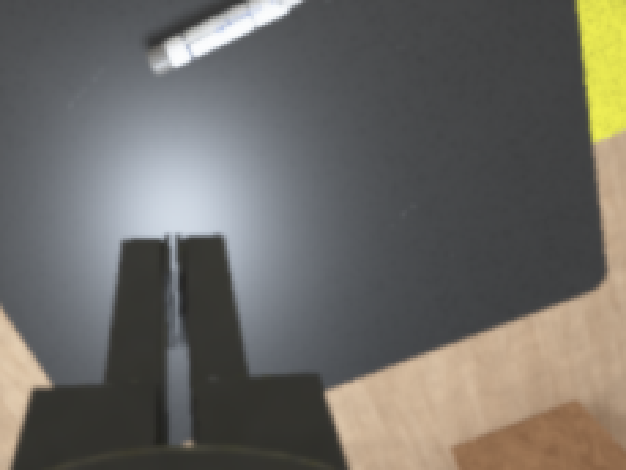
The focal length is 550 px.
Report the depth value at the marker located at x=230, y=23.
~291mm
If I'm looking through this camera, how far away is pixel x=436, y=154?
~398mm
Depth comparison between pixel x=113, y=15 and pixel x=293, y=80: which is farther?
pixel x=293, y=80
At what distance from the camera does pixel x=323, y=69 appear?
~339mm
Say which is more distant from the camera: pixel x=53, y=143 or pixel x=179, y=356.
pixel x=179, y=356
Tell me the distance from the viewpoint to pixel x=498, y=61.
~374mm
